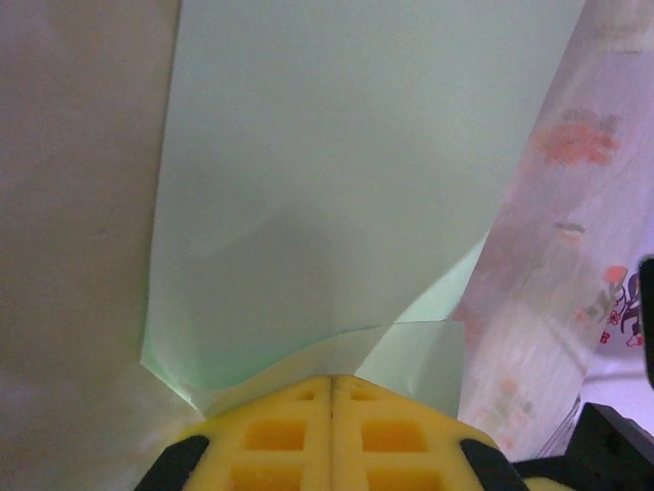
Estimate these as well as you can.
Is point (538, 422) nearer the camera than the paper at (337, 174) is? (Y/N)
N
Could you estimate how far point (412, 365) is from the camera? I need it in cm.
about 12.2 cm
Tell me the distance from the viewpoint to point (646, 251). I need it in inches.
about 21.6 in
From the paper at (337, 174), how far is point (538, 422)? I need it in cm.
about 38.5 cm
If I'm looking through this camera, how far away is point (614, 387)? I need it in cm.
about 57.5 cm
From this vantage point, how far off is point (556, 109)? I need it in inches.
about 5.8 in
